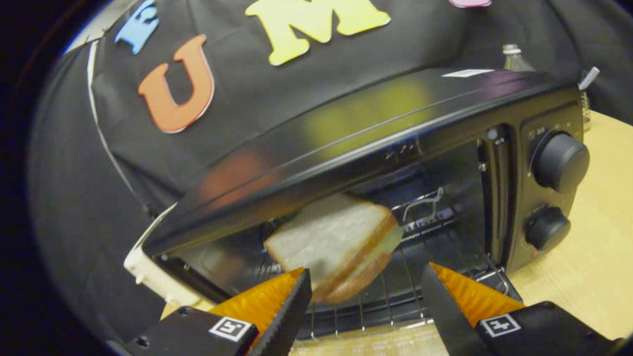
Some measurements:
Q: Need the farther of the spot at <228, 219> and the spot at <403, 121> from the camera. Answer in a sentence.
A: Of the spot at <228, 219> and the spot at <403, 121>, the camera is farther from the spot at <228, 219>.
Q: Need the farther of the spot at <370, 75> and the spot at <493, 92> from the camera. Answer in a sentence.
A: Of the spot at <370, 75> and the spot at <493, 92>, the camera is farther from the spot at <370, 75>.
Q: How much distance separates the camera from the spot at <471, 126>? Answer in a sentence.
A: Looking through the camera, the spot at <471, 126> is about 7.4cm away.
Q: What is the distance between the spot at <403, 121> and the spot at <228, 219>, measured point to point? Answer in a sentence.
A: The distance separating the spot at <403, 121> and the spot at <228, 219> is roughly 9.9cm.
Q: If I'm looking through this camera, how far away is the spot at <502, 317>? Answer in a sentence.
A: The photo places the spot at <502, 317> at a depth of 5.0cm.
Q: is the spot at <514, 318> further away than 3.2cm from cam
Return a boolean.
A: true
